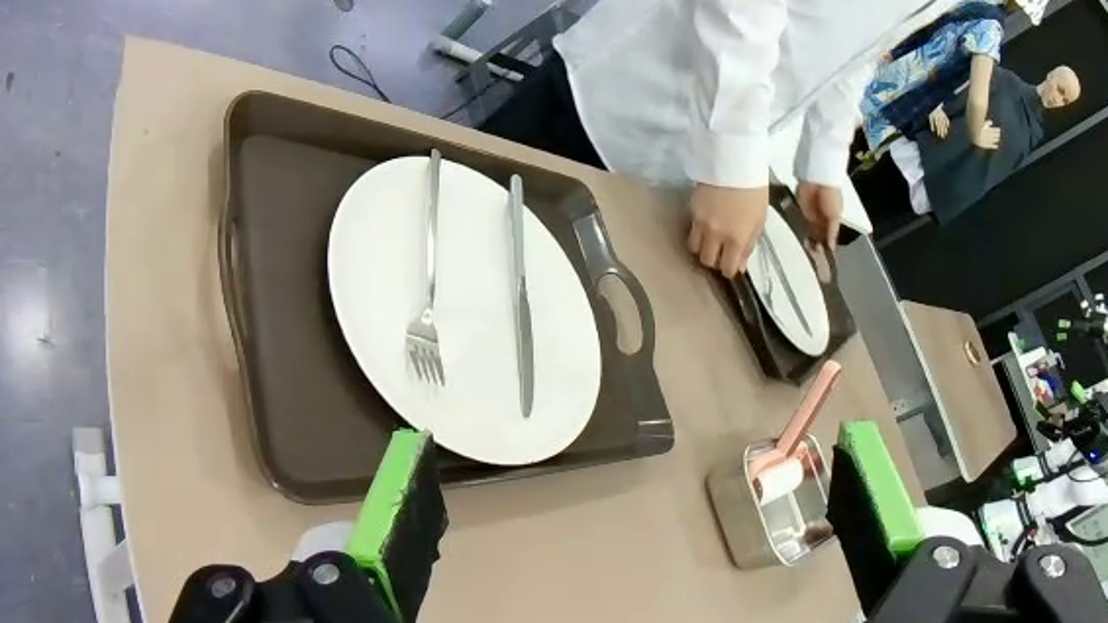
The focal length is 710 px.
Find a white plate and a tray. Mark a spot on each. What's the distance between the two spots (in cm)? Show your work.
White plate: at (473, 414), depth ≈ 48.6 cm
Tray: at (299, 153), depth ≈ 48.5 cm
Offset across the image ≈ 22.9 cm
Depth offset = 48.6 - 48.5 = 0.1 cm
Distance = sqrt(offset across the image^2 + depth offset^2) = sqrt(22.9^2 + 0.1^2) = 22.9 cm
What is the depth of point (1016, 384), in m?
3.709
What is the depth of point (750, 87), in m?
0.717
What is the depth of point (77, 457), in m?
0.787
